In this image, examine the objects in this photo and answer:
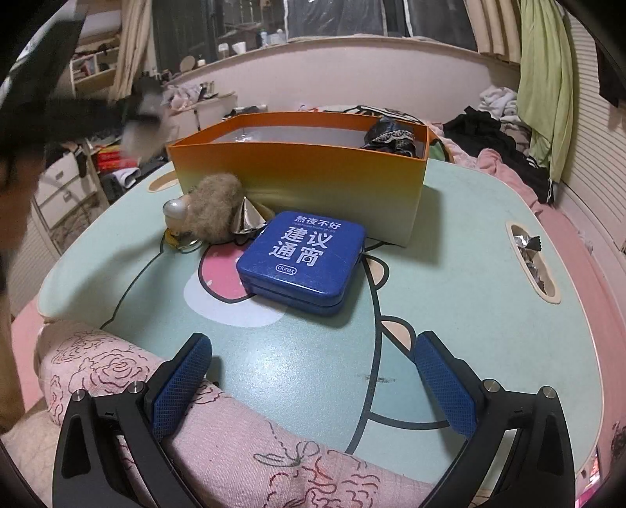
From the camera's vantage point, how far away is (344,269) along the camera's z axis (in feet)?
0.451

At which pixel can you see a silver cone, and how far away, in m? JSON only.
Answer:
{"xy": [246, 217], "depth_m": 0.178}

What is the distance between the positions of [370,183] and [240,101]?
1690 mm

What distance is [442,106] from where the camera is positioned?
3.740ft

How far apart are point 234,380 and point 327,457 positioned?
0.065m

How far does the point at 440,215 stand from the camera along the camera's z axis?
0.218 meters

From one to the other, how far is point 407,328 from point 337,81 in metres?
1.601

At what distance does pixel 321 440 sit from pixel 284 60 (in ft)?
5.714

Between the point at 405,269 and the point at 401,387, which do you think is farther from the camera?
the point at 405,269

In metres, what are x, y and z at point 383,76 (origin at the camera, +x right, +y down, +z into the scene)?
(0.450, -1.178, 1.109)

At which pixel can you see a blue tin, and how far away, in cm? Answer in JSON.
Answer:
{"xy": [305, 262], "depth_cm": 14.1}

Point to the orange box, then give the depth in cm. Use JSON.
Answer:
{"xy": [297, 172], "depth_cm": 17.2}

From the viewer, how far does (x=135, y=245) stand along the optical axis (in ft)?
0.700

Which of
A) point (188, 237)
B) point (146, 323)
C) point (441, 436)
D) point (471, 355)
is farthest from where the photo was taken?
point (188, 237)

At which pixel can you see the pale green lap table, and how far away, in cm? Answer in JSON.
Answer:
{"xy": [488, 242], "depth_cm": 18.5}

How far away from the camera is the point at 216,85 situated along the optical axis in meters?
1.254

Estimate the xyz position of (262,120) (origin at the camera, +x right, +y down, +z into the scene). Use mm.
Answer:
(-67, -197, 280)

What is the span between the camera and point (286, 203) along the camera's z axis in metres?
0.199

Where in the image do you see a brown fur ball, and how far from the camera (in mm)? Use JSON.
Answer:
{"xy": [213, 205], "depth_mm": 164}

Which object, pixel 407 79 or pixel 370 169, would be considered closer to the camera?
pixel 370 169

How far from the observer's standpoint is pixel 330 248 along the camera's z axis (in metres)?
0.148

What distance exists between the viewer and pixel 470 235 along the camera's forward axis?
193 millimetres
